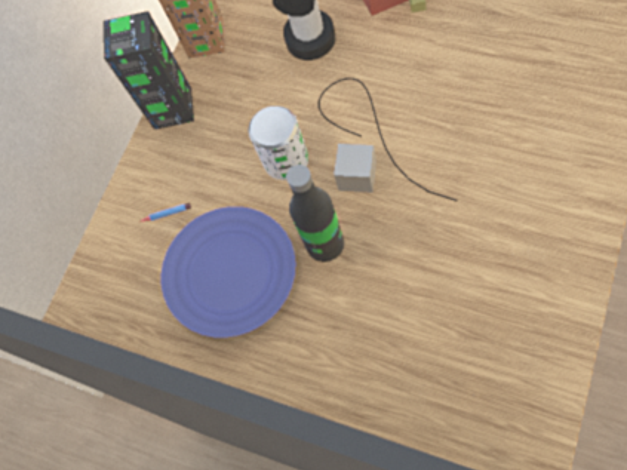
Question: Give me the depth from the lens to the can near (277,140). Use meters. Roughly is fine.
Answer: 1.06 m

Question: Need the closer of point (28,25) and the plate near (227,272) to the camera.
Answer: the plate near (227,272)

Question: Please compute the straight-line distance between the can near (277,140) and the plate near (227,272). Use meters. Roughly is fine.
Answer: 0.22 m

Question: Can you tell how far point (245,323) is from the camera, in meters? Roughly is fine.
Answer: 1.06 m

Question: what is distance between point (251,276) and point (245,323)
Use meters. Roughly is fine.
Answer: 0.08 m

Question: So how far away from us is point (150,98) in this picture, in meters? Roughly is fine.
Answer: 1.15 m

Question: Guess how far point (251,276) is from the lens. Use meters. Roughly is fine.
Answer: 1.10 m

